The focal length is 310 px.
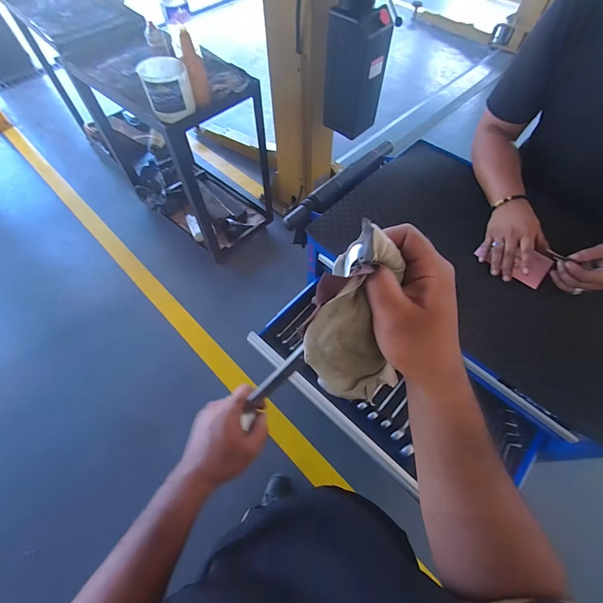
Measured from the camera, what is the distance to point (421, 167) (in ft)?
2.614

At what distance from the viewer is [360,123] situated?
4.668 ft

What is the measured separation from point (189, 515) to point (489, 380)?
55.5cm

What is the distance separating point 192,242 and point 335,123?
1.048 meters

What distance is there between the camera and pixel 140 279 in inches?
71.88

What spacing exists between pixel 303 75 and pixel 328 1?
290 millimetres

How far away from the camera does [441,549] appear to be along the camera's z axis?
30.1 cm

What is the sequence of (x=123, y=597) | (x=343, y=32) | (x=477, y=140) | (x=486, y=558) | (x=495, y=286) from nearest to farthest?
1. (x=486, y=558)
2. (x=123, y=597)
3. (x=495, y=286)
4. (x=477, y=140)
5. (x=343, y=32)

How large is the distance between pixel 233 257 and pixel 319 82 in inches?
40.38

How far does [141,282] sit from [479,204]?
1.726 m

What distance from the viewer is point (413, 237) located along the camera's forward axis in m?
0.234

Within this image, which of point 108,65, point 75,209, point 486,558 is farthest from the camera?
point 75,209

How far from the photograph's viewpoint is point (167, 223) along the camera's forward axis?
81.65 inches

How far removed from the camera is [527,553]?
273mm

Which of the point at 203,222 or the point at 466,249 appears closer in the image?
the point at 466,249

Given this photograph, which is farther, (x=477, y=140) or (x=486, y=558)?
(x=477, y=140)

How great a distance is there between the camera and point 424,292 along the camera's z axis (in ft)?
0.738

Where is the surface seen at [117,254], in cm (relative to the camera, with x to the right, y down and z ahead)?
(-116.8, -29.8, 199.6)

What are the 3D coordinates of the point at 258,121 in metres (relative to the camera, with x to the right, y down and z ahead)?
(-0.199, -0.838, 1.463)

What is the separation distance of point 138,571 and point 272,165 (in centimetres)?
212.2

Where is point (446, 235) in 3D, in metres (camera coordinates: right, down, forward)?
(0.331, -0.152, 0.721)

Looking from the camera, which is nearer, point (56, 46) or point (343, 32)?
point (343, 32)

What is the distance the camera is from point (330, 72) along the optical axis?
1360 mm
